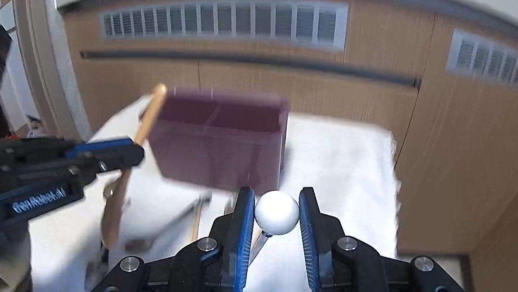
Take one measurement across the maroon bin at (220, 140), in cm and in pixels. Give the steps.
Physical span ≈ 12.9 cm
Edge pixels: (211, 187), (222, 92)
Apparent span = √((222 - 211)² + (187 - 92)²) = 96 px
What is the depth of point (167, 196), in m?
0.326
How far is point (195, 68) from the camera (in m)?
0.520
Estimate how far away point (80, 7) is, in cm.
50.2
